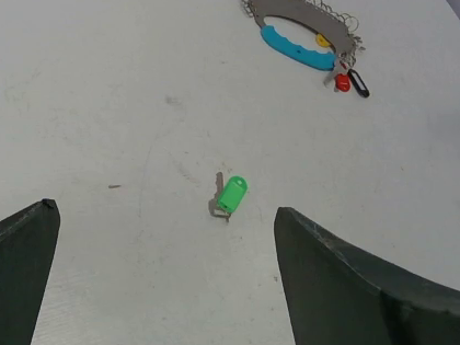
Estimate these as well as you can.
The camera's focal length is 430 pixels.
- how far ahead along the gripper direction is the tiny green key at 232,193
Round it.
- ~7 inches
